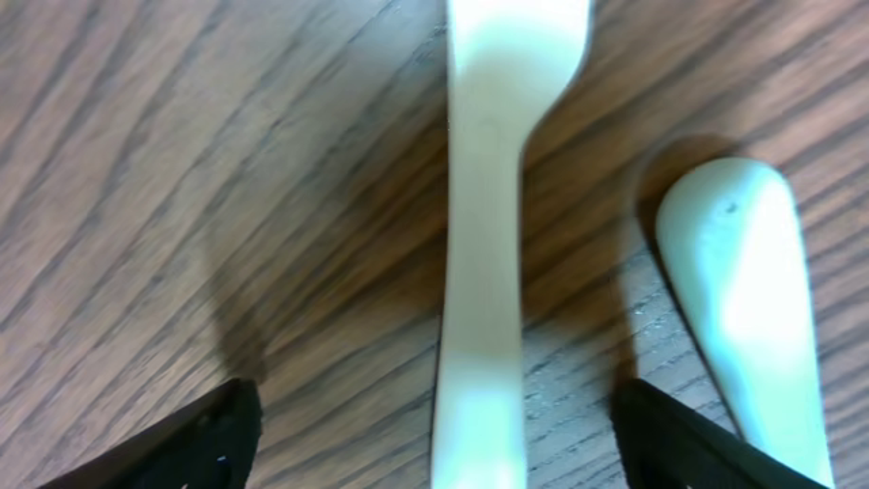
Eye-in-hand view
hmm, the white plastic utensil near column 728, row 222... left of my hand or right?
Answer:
right
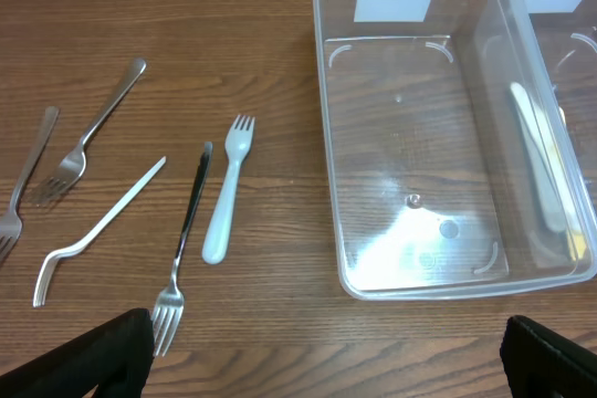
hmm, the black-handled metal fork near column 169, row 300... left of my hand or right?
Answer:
left
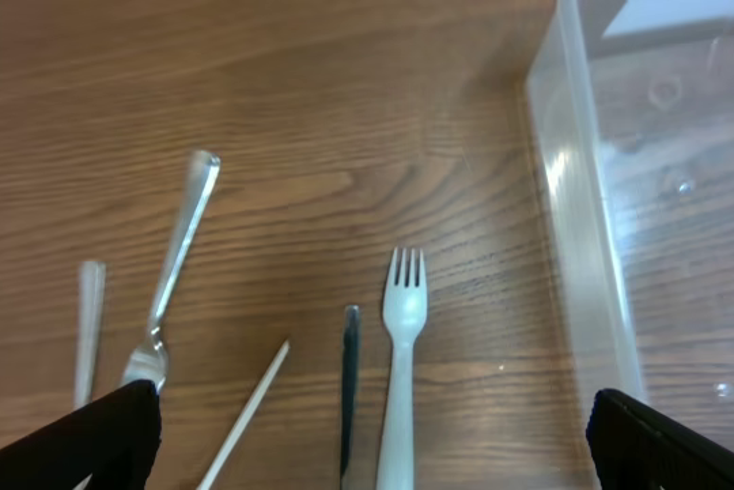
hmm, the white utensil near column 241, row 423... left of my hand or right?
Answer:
left
